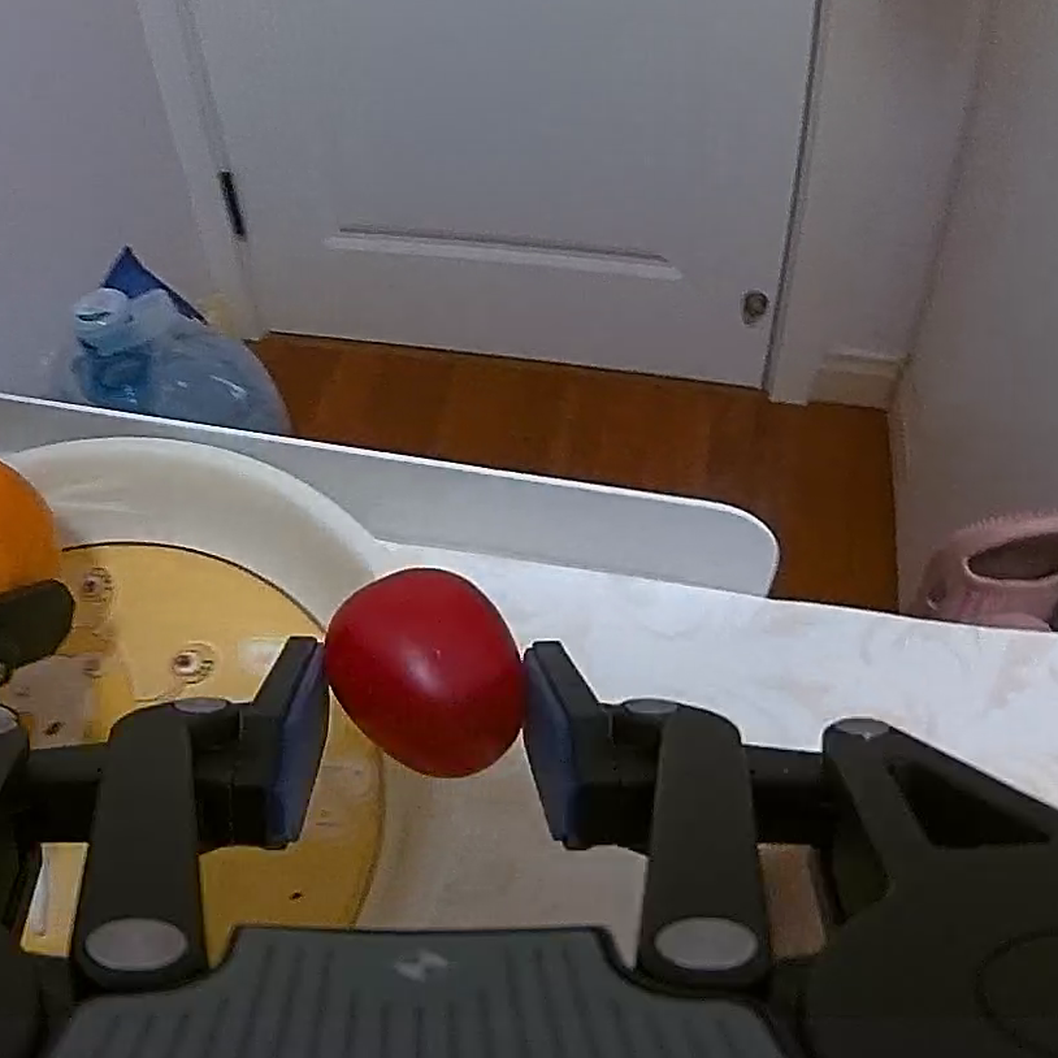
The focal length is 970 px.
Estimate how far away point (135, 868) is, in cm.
6.7
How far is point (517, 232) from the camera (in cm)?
127.0
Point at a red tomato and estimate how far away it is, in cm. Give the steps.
Location: (421, 664)
Edge pixels: (364, 587), (496, 758)
Size in the image = √((496 - 364)² + (758 - 587)²) = 216 px
Real size ≈ 3.1 cm
Distance from the camera = focal length × real size / size in the image = 970 × 3.1 / 216 = 13.9 cm
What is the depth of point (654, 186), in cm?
115.4
